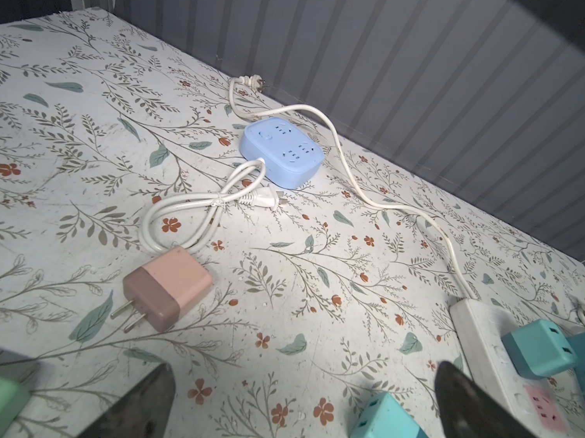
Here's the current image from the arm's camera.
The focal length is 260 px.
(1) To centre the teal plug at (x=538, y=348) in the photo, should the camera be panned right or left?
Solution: right
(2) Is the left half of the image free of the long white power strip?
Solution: yes
